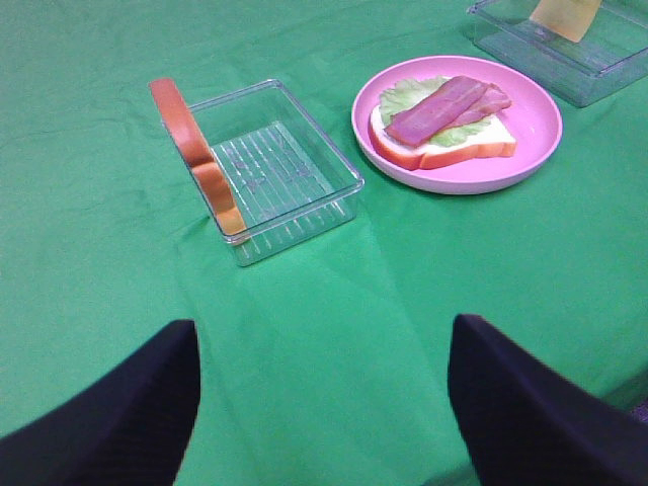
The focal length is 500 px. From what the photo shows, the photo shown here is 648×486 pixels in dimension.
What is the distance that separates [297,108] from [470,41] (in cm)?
30.1

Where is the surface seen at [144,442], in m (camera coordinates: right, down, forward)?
(-0.030, 0.038, 0.087)

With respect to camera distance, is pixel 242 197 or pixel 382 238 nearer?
pixel 382 238

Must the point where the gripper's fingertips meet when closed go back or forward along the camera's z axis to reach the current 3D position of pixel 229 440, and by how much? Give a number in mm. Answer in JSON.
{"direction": "forward", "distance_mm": 225}

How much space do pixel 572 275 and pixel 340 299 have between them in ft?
0.637

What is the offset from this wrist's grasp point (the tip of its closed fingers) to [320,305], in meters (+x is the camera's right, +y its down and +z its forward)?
(-0.001, 0.038, 0.292)

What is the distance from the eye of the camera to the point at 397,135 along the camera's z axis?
19.69 inches

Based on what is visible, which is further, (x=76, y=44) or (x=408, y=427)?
(x=76, y=44)

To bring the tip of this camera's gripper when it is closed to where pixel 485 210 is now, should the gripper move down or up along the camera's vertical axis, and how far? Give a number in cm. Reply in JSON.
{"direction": "up", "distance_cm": 4.2}

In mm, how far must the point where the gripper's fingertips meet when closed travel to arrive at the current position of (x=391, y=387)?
265

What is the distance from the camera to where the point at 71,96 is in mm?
632

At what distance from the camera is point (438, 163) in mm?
499

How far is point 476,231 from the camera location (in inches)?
17.91

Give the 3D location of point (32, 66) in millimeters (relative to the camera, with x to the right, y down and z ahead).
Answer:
(-392, -210, 685)

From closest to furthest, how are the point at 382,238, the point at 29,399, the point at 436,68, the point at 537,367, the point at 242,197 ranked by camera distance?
the point at 537,367, the point at 29,399, the point at 382,238, the point at 242,197, the point at 436,68

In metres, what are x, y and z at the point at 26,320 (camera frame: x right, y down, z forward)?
(-0.245, 0.083, 0.419)

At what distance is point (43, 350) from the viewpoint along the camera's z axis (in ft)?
1.309

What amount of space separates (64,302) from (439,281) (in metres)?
0.319

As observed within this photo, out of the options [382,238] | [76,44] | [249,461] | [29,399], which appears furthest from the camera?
[76,44]

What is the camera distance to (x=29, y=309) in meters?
0.426

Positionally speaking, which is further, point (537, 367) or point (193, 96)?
point (193, 96)

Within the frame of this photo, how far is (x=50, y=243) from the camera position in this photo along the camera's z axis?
18.63 inches

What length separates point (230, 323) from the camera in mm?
406

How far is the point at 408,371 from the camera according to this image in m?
0.372

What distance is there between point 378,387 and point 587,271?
0.205m

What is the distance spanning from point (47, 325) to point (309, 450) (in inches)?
9.44

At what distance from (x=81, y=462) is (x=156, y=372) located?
0.028 meters
